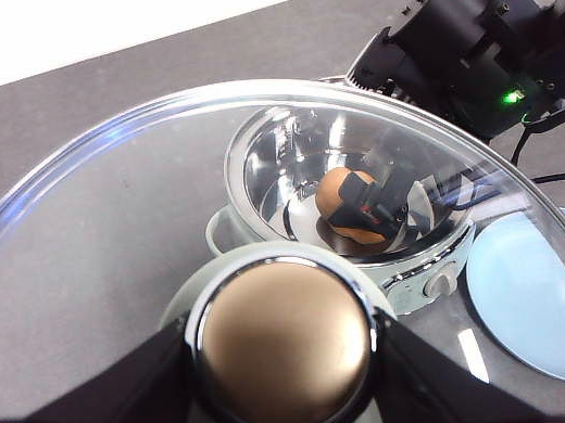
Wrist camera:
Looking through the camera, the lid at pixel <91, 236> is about 59.8 cm away.
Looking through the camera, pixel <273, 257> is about 11.2 cm away.
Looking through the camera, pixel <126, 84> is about 78.2 cm away.
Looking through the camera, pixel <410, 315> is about 51.4 cm away.
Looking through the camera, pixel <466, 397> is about 8.4 cm away.
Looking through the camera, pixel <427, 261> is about 42.0 cm away.
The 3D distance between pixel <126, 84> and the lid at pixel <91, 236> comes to 29.5 cm.
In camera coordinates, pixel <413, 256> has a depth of 40.9 cm.
